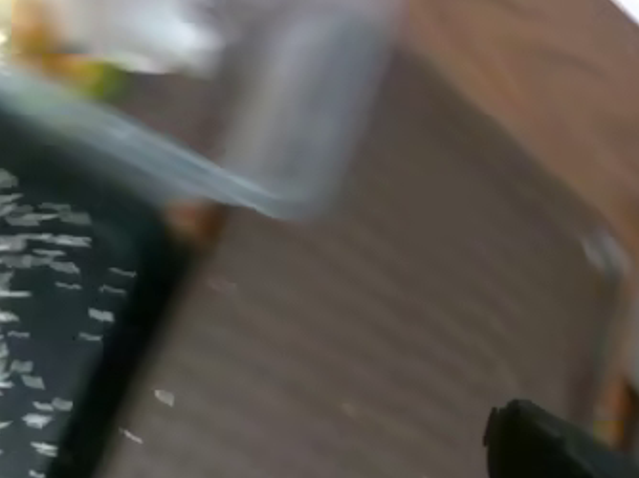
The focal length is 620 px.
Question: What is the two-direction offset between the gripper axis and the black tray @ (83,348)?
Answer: left by 0.066 meters and down by 0.105 meters

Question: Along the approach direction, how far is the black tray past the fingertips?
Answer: 0.154 meters

